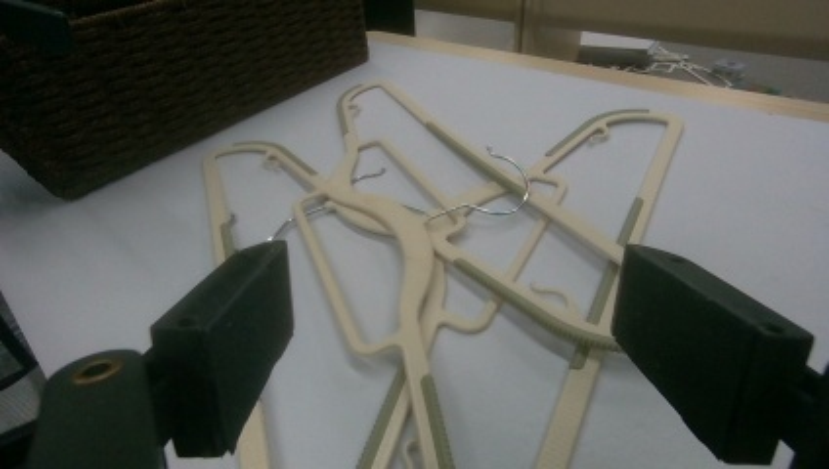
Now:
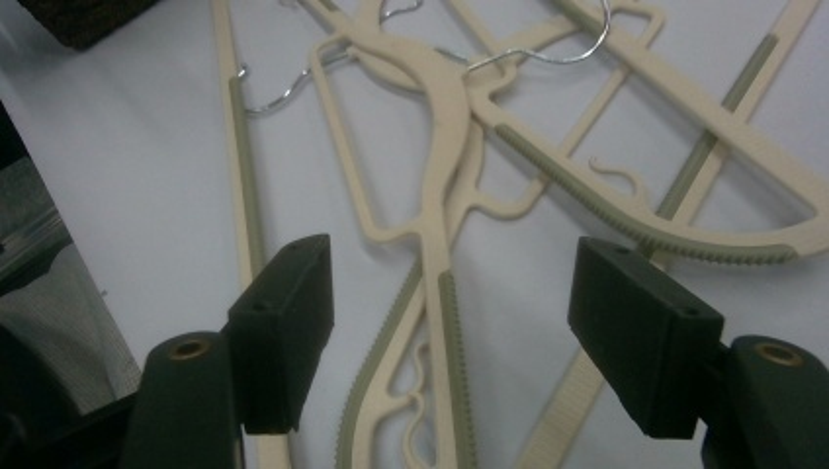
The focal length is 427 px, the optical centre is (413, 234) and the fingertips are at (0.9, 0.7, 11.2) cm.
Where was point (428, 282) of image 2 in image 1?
[412, 384]
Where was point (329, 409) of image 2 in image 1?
out of view
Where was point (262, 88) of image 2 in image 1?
[250, 233]
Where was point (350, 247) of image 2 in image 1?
[336, 362]
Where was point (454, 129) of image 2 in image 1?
[422, 262]
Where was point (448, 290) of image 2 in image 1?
[430, 390]
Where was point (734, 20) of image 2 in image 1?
[613, 187]
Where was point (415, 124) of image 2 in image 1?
[387, 260]
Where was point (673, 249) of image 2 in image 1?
[603, 346]
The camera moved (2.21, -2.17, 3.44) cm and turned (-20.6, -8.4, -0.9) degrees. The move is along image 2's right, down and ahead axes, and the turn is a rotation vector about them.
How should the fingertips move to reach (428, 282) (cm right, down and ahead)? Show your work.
In image 1: (412, 384)
Lens distortion: small
Without the rotation = (412, 384) rotated by (20.6, 8.4, 0.9) degrees = (473, 226)
Disparity in y = 226 - 282 = -56 px
Pixels from centre = 226 - 234 = -8 px
Depth = (focal length × move down - pixels from centre × move ahead) / disparity = (427 × (-2.17) - (-8) × 3.44) / (-56) = (-926.59 - (-27.52)) / (-56) = -899.07 / (-56) = 16.1 cm
Right of the camera = (x - centre x) × depth / focal length = (428 - 413) × 16.1 / 427 = 0.6 cm
Down from the camera = (y - centre y) × depth / focal length = (282 - 234) × 16.1 / 427 = 1.8 cm
Offset = (right, down, depth) - fingertips = (0.6, 1.8, 16.1) - (0.9, 0.7, 11.2) = (-0.3, 1.1, 4.9) cm
Between the fingers? no
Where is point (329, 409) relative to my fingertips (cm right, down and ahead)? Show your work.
In image 1: out of view, so can't triangulate
Estimated depth ≈ 15.8 cm
Right of the camera = (x - centre x) × depth / focal length = (329 - 413) × 15.8 / 427 = -3.1 cm
Down from the camera = (y - centre y) × depth / focal length = (409 - 234) × 15.8 / 427 = 6.5 cm
Offset = (right, down, depth) - fingertips = (-3.1, 6.5, 15.8) - (0.9, 0.7, 11.2) = (-4.0, 5.8, 4.6) cm
Between the fingers? no
